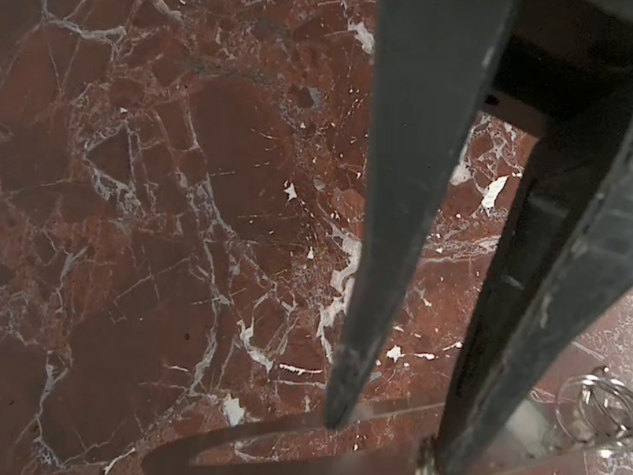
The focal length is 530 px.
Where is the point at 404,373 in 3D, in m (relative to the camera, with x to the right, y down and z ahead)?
(0.065, 0.091, 0.376)

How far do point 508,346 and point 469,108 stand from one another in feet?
0.129

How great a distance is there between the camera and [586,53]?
0.083 metres

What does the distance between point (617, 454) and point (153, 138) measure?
1.376ft

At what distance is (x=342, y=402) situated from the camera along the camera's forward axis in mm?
96

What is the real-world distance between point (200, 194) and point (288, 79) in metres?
0.112

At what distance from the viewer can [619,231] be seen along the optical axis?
0.078m

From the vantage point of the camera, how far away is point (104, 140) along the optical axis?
19.17 inches

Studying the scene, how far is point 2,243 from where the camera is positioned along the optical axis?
49.5 cm

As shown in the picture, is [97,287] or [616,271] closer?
[616,271]

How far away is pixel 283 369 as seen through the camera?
1.325 ft

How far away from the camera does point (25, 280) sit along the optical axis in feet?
1.582

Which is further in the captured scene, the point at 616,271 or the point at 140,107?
the point at 140,107

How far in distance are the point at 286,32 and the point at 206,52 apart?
2.80 inches

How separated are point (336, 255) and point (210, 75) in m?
0.185

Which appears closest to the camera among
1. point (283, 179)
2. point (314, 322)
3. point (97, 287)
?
point (314, 322)

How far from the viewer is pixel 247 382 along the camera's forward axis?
41.0cm

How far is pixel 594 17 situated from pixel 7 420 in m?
0.500

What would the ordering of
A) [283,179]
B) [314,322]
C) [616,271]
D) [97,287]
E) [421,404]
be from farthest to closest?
[97,287]
[283,179]
[314,322]
[421,404]
[616,271]

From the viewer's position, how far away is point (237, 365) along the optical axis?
415 millimetres

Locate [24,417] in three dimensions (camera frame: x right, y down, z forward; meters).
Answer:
(-0.213, 0.126, 0.459)

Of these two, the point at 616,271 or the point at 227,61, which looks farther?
the point at 227,61

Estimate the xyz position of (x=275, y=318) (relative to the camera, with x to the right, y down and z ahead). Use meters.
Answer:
(-0.027, 0.056, 0.413)
